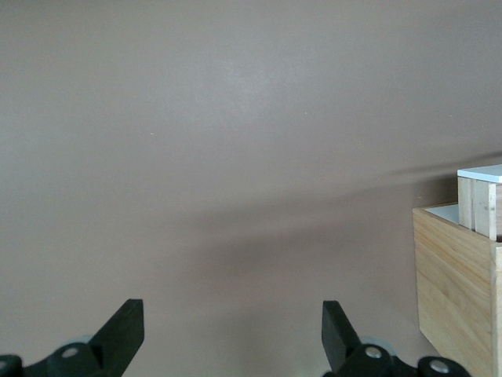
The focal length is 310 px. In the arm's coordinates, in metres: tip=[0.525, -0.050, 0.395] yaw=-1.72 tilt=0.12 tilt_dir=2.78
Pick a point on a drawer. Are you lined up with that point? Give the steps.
Drawer: at (480, 173)
Spot straight below the gripper: (253, 180)
Offset right in the image: about 0.310 m
Offset up in the image: about 0.027 m
Image right, in the arm's axes = (cos(yaw), sin(yaw)) = (cos(-1.72), sin(-1.72)) = (-0.149, -0.989)
Image up, in the arm's axes = (-sin(yaw), cos(yaw)) = (0.989, -0.149)
Move = offset right * image right + offset up * image up = 0.310 * (-0.149, -0.989) + 0.027 * (0.989, -0.149) = (-0.019, -0.311) m
Goal = tip + move = (0.525, -0.050) + (-0.019, -0.311) = (0.506, -0.361) m
Length of the move = sqrt((-0.019)^2 + (-0.311)^2) = 0.312 m
Lined up (within 0.02 m)? 0.312 >= 0.02, so no
